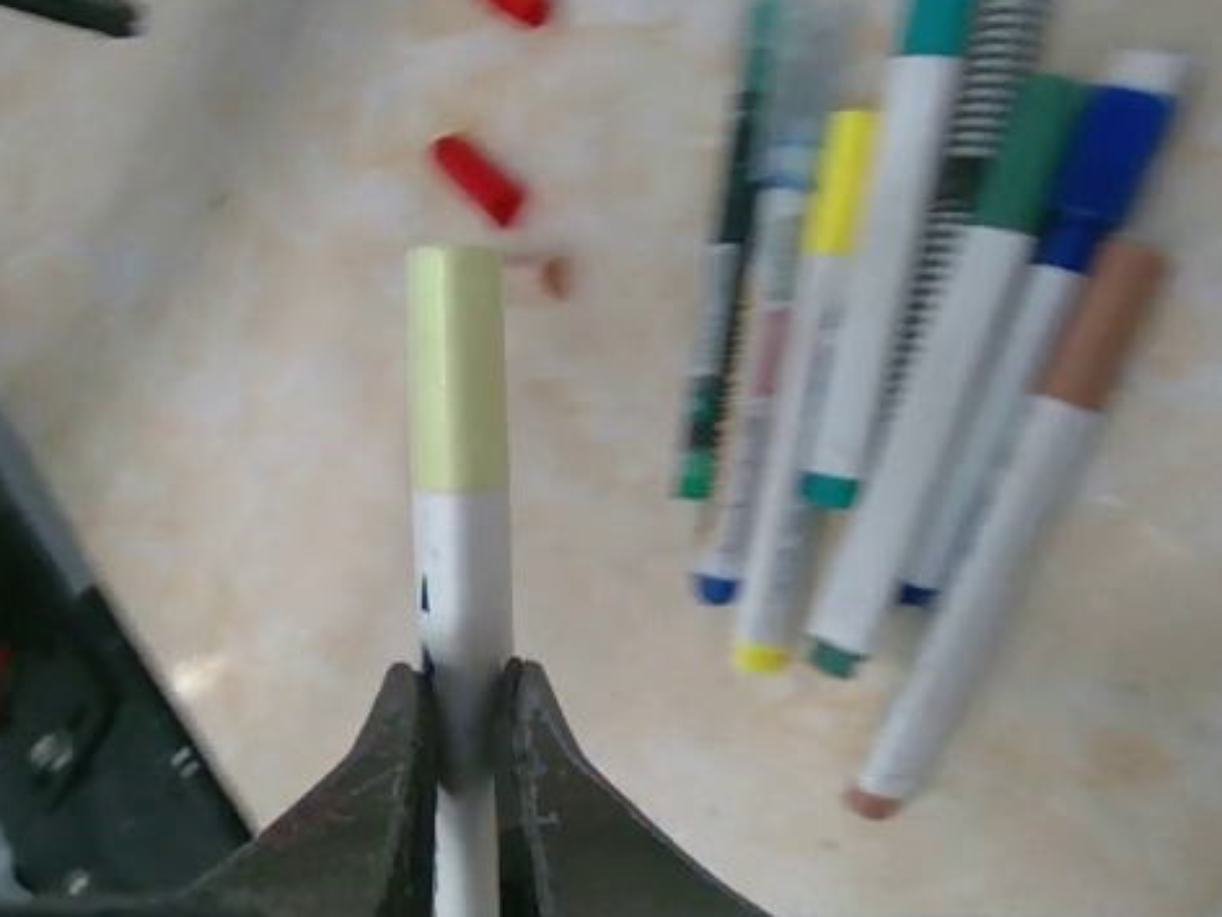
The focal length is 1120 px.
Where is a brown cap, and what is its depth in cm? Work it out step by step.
Position in the image: (1127, 273)
Edges: (1069, 402), (1140, 244)
Size in pixels = sqrt((1140 - 1069)**2 + (402 - 244)**2) = 173 px
Actual size ~ 3.0 cm
Distance = focal length * actual size / size in pixels = 1120 * 3.0 / 173 = 19.4 cm
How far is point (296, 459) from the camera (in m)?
0.35
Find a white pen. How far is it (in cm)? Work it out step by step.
Position in the image: (1083, 371)
Edges: (879, 816), (1143, 248)
Size in pixels = sqrt((1143 - 879)**2 + (816 - 248)**2) = 626 px
Actual size ~ 12.2 cm
Distance = focal length * actual size / size in pixels = 1120 * 12.2 / 626 = 21.8 cm
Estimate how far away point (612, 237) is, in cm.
28.2
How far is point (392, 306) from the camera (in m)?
0.33
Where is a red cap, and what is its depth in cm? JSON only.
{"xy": [480, 177], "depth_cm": 29.8}
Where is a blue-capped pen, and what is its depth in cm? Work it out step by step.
Position in the image: (1127, 110)
Edges: (911, 602), (1155, 53)
Size in pixels = sqrt((1155 - 911)**2 + (602 - 53)**2) = 601 px
Actual size ~ 11.1 cm
Distance = focal length * actual size / size in pixels = 1120 * 11.1 / 601 = 20.7 cm
